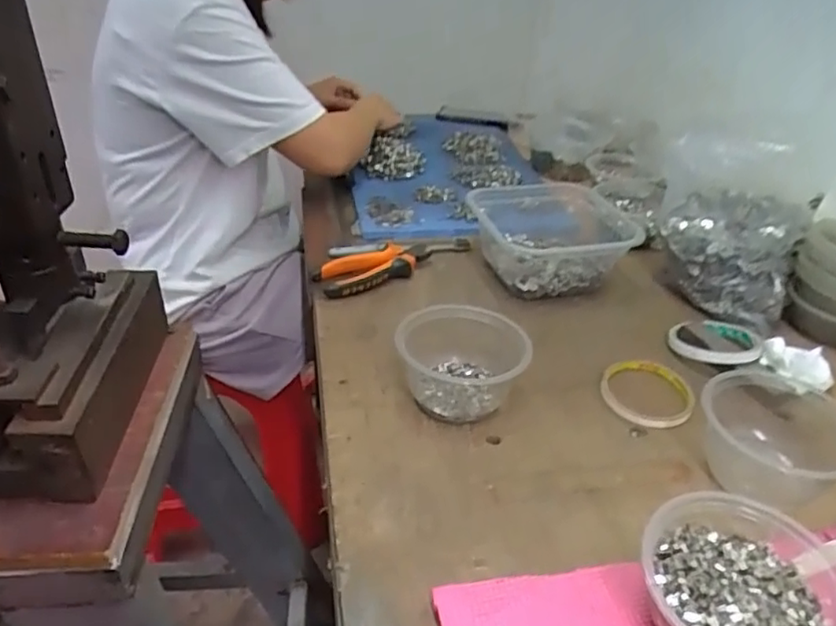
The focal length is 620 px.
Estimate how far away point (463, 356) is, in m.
0.527
